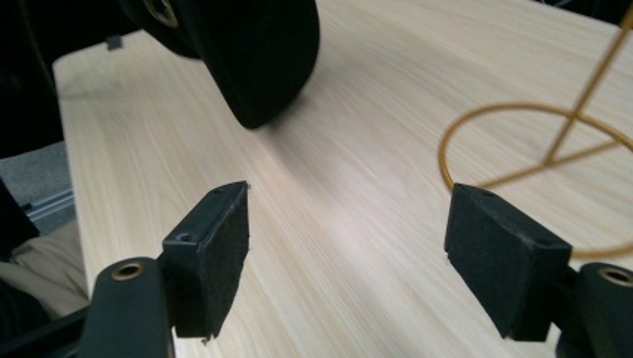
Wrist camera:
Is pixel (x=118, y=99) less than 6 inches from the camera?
No.

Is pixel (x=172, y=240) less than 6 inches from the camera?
Yes.

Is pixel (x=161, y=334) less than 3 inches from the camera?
Yes.

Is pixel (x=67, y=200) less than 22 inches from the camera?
No.

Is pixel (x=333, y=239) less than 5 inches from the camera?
No.

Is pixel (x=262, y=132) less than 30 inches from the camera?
Yes.

